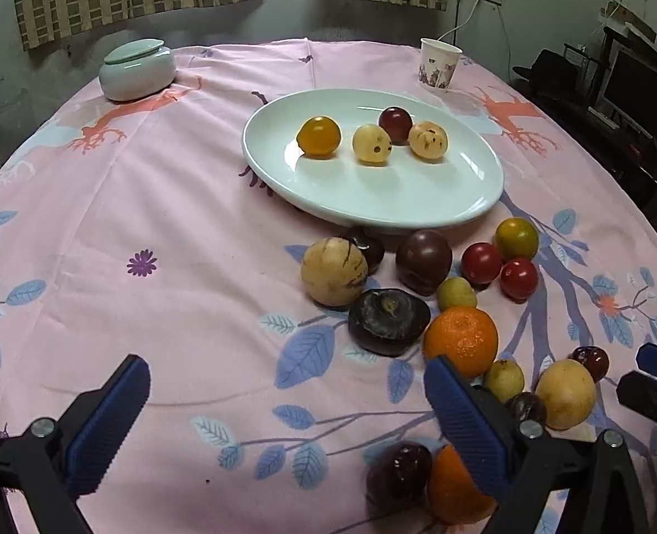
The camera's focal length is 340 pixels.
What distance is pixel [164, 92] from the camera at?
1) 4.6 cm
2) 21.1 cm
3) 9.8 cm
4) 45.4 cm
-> 4)
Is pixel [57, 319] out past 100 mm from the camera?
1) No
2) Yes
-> 2)
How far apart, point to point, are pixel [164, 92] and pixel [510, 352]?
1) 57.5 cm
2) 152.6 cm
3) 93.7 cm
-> 1)
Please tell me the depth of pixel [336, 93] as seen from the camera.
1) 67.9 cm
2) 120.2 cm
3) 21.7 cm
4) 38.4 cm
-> 4)
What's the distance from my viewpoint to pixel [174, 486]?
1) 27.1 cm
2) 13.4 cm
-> 2)
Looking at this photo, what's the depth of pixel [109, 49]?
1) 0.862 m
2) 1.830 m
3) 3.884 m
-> 1)
